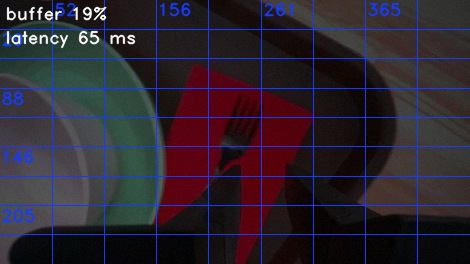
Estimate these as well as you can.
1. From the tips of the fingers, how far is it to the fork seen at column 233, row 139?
10.6 cm
